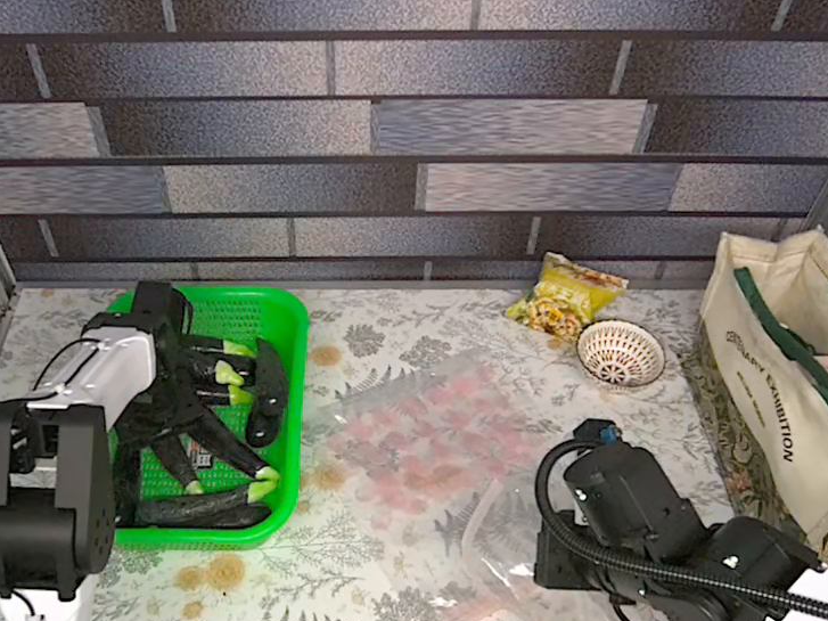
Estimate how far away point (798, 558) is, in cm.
54.4
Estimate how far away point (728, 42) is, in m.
0.99
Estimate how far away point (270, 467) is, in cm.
98.9
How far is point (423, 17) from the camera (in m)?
0.96
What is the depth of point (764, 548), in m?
0.55
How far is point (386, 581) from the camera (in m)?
0.94
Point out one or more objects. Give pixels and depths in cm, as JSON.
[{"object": "yellow snack packet", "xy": [566, 296], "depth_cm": 116.2}, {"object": "small patterned bowl", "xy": [617, 350], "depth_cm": 113.3}]
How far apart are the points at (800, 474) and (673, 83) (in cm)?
49.8
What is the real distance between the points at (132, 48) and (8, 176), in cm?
27.6
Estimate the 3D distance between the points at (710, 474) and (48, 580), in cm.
79.6
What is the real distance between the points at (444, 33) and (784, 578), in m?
0.71
